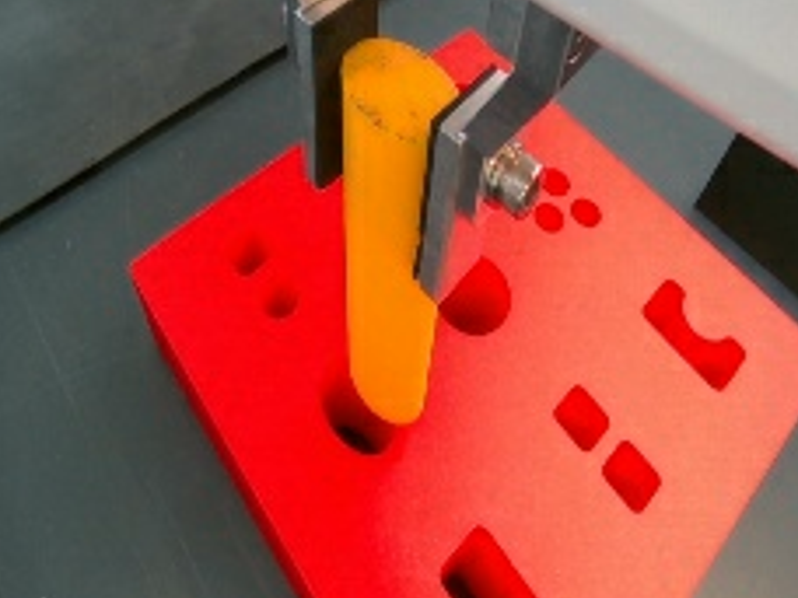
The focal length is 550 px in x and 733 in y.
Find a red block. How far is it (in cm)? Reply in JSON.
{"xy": [495, 575], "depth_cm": 21.5}
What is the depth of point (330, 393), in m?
0.25
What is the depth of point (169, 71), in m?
0.35
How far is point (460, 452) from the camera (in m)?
0.22
